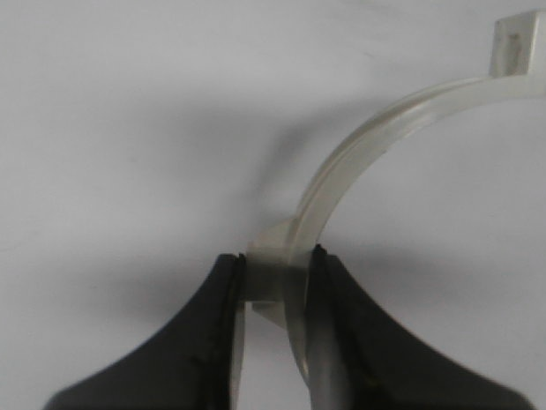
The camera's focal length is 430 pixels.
Please estimate how far the surface at (519, 244) lies from the surface at (265, 178). Don't use digits.
Thirteen centimetres
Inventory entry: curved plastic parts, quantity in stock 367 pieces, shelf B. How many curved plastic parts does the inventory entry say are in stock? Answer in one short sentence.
The entry lists 367 pieces in stock.
Who is nearer to the camera, the surface at (430, 299) or the surface at (133, 68)?
The surface at (133, 68)
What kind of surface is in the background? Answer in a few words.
A plain, pale grey surface
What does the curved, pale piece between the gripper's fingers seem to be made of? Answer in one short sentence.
It seems to be made of pale, slightly see-through plastic.
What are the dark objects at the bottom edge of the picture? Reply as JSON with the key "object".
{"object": "gripper fingers"}
Tell me how far it is between the surface at (100, 127) and the spot at (363, 152). Don't use digits.
Twelve centimetres
For this image, determine the depth of the spot at (363, 152). Don't use digits.
Thirteen centimetres
